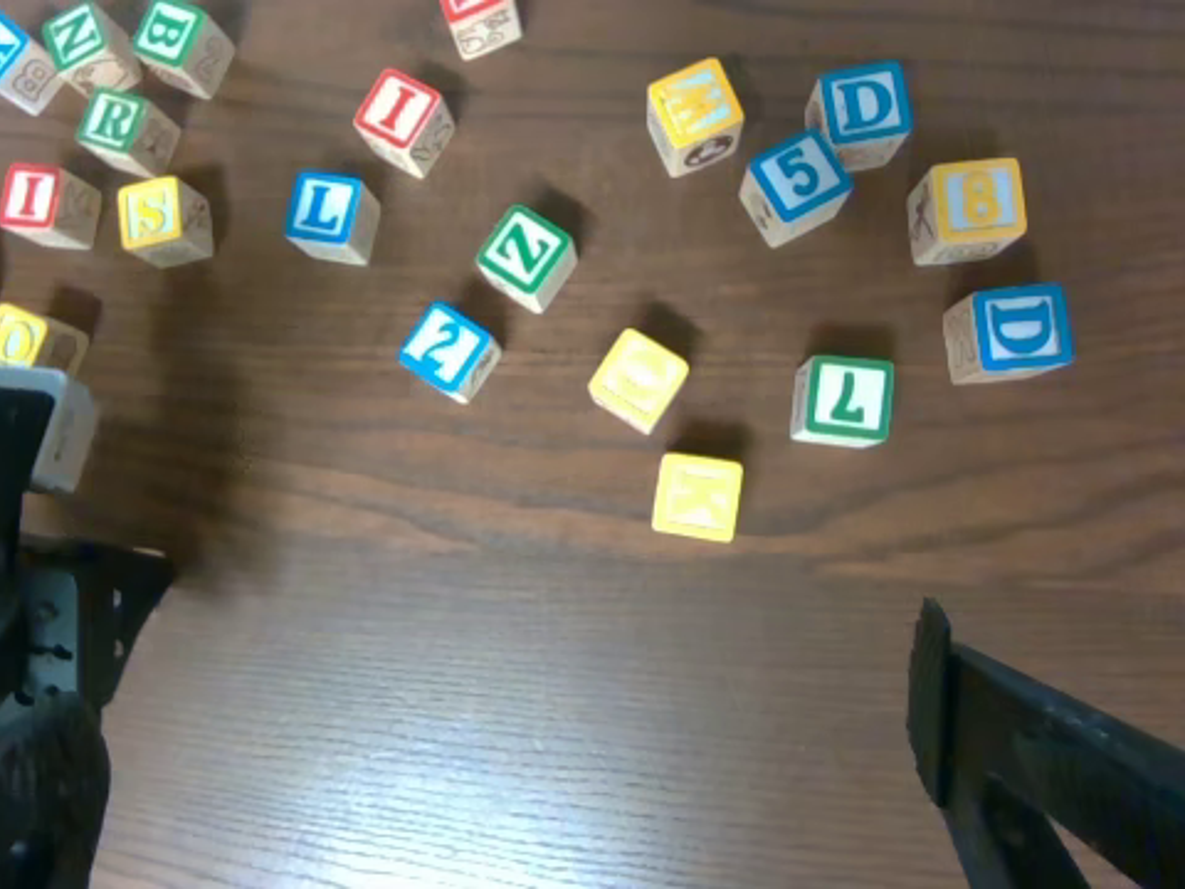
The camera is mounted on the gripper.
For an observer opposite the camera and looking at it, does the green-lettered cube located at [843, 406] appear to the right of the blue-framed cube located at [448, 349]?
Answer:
no
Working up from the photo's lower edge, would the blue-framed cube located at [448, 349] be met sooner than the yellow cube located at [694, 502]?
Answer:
no
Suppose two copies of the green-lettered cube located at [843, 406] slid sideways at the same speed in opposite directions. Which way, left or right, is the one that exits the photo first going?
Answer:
right
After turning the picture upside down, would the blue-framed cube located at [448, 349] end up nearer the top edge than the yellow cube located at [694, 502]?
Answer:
no
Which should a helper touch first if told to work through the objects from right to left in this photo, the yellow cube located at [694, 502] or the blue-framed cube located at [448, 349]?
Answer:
the yellow cube
